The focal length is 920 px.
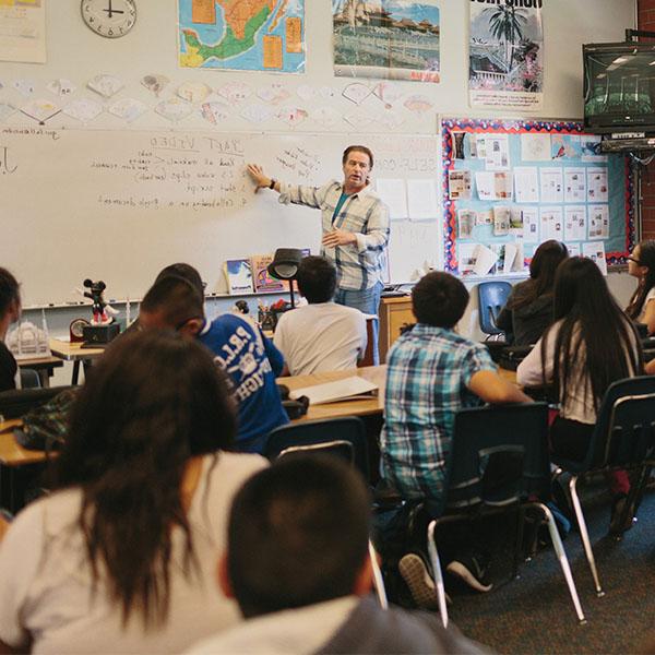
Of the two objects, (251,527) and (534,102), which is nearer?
(251,527)

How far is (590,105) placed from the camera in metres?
7.29

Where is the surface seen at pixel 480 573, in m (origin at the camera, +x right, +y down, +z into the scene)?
(0.56, 0.89, 3.35)

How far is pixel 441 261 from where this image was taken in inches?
276

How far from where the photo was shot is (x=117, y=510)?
56.7 inches

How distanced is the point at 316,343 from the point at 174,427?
261 cm

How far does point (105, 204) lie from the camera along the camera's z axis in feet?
19.0

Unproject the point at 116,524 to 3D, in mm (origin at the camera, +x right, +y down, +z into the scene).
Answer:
(-327, 305, 1427)

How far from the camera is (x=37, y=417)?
9.52 feet

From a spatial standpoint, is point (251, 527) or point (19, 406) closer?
point (251, 527)

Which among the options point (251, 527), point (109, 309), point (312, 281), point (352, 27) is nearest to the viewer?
point (251, 527)

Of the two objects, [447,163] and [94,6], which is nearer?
[94,6]

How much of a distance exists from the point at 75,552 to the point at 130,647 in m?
0.17

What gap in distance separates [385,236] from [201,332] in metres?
3.23

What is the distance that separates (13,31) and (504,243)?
3.87 m

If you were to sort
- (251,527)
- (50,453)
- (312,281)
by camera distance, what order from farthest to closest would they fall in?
(312,281) → (50,453) → (251,527)

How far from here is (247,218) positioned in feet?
20.4

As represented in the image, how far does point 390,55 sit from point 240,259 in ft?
6.18

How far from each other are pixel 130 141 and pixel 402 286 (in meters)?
2.27

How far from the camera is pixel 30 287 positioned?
5.66 m

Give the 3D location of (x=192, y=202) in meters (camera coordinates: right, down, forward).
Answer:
(-0.88, -0.82, 6.04)

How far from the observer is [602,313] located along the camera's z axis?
11.4ft

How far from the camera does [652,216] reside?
307 inches
